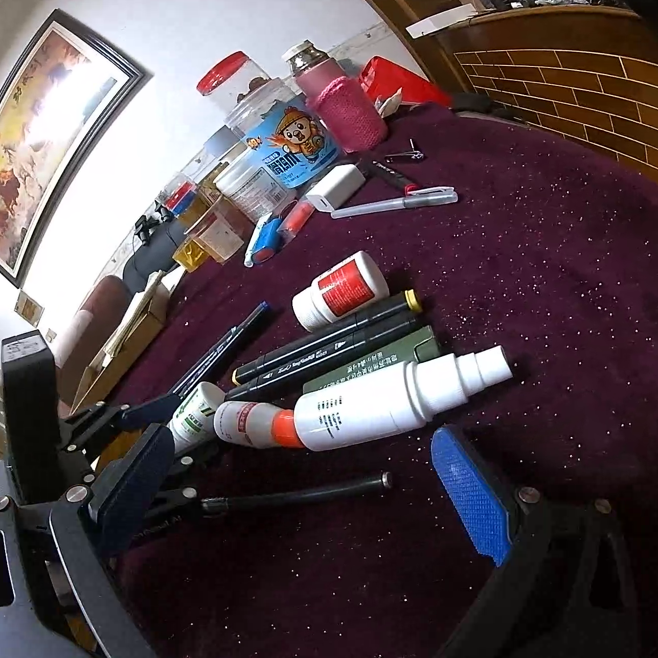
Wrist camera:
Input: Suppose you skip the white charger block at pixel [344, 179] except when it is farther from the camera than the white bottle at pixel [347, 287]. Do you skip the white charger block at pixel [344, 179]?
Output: no
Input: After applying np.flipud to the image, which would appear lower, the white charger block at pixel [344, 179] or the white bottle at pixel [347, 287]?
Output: the white charger block
